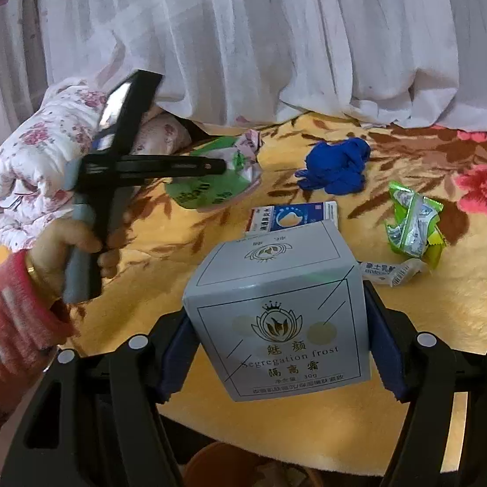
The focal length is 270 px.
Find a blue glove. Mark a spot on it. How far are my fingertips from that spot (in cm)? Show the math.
Where the fingertips would meet: at (286, 295), depth ≈ 12.9 cm
Blue glove: at (336, 165), depth ≈ 37.4 cm
Ahead = object depth - fingertip depth = 37.4 - 12.9 = 24.5 cm
Right of the fingertips ≈ 7.4 cm
Down from the fingertips ≈ -11.6 cm
Distance = sqrt(ahead^2 + right^2 + down^2) = sqrt(24.5^2 + 7.4^2 + (-11.6)^2) = 28.1 cm
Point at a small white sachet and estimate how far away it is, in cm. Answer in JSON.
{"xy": [393, 270], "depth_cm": 24.1}
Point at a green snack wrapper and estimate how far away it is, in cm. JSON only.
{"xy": [413, 224], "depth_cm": 26.7}
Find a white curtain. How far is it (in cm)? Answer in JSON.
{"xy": [303, 27], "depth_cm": 45.6}
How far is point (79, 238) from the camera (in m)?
0.173
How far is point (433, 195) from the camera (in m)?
0.347
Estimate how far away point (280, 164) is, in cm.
51.8
